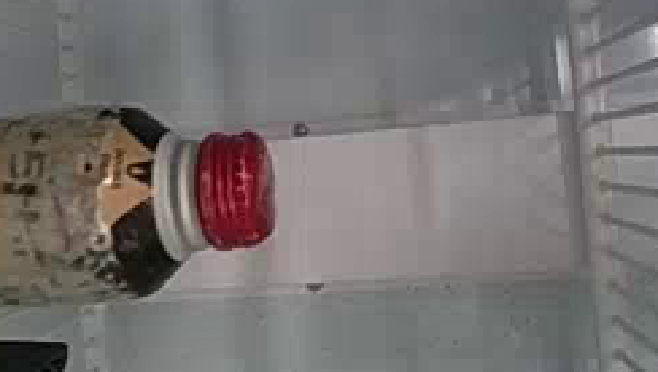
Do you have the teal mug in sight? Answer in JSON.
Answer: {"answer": false}
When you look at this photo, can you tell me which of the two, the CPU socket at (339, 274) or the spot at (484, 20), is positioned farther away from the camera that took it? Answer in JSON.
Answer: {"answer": null}
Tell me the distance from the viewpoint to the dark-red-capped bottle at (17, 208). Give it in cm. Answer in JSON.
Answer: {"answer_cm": 16.7}
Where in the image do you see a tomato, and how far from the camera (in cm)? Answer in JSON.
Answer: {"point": null, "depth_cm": null}
